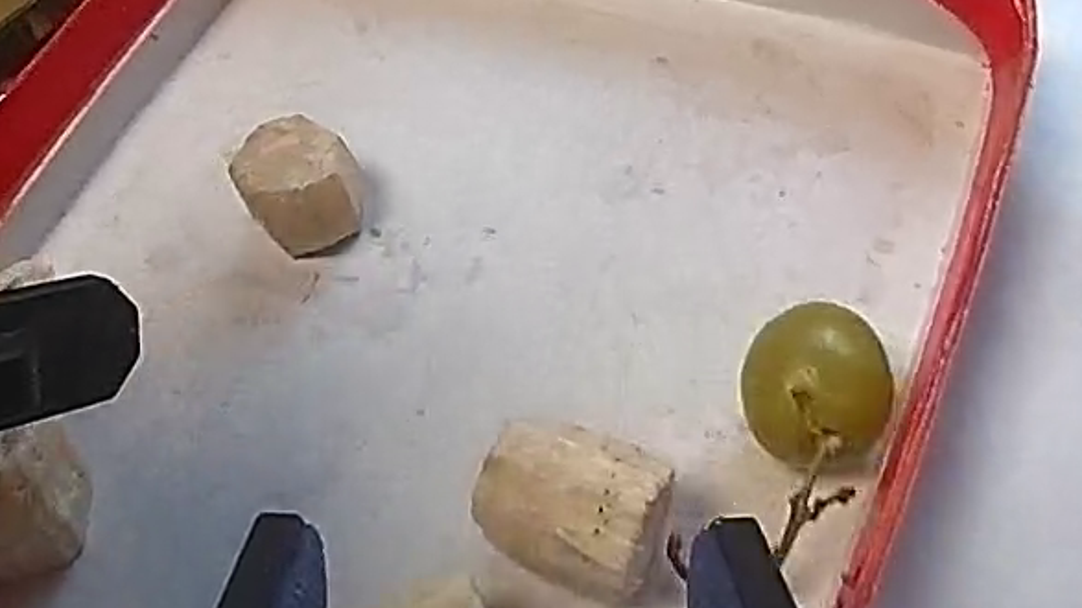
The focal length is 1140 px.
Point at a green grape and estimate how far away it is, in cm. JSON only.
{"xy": [821, 387], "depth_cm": 17.0}
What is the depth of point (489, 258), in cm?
22.5
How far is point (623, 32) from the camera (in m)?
0.256
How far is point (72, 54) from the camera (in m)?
0.257
